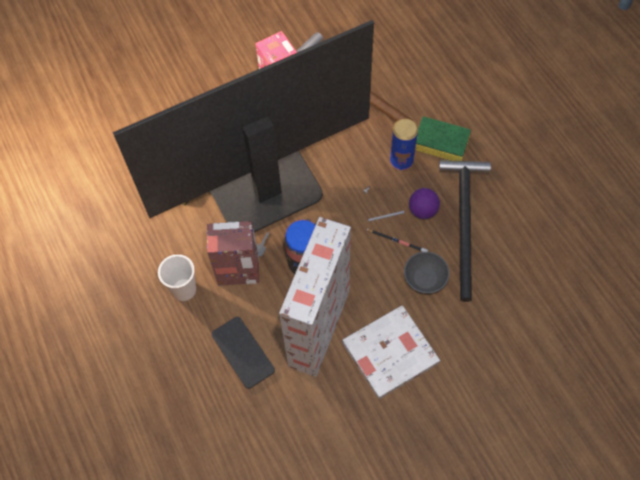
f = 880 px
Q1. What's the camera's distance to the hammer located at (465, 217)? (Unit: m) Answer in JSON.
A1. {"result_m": 1.9}

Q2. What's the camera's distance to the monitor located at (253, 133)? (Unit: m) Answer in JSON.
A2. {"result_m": 1.7}

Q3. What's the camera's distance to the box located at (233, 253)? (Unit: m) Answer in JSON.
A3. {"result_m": 1.7}

